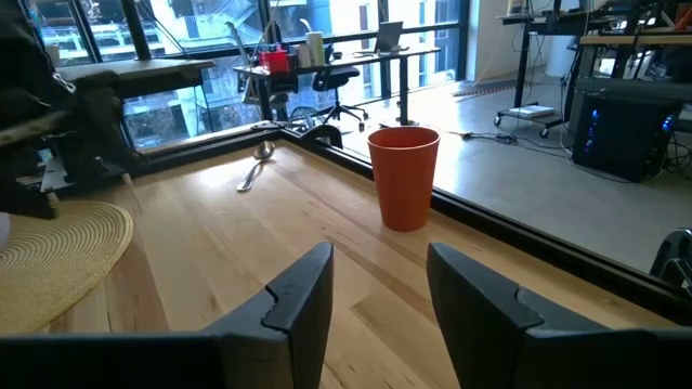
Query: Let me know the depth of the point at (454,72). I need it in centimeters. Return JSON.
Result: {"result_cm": 520.7}
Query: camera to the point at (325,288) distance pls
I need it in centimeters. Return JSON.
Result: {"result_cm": 8.7}
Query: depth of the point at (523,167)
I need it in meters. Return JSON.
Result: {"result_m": 2.484}
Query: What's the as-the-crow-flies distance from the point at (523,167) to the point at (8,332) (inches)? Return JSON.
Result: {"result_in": 106.4}
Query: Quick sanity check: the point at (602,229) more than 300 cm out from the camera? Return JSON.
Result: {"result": false}
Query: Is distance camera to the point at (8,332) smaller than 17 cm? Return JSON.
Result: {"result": false}
